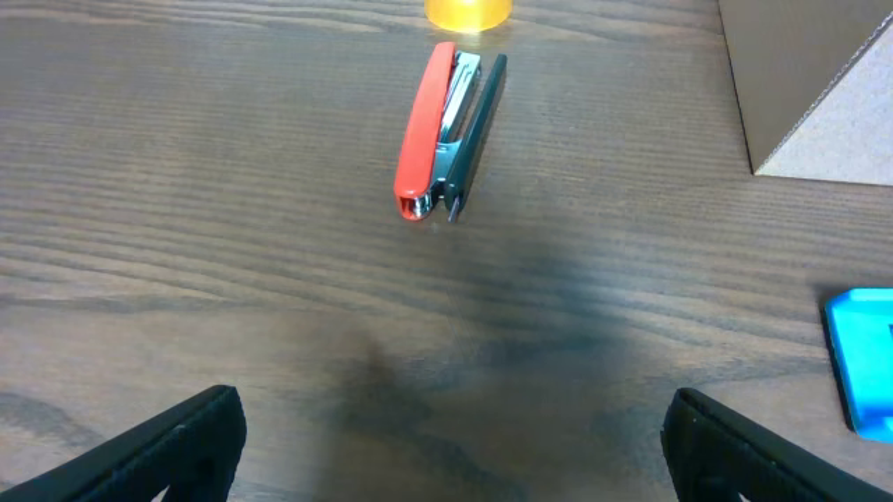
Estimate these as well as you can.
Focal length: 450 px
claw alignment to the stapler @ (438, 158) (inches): left 0.2 and up 0.8
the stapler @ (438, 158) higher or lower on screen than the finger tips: higher
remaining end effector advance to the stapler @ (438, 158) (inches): 5.2
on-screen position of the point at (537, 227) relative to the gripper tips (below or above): above
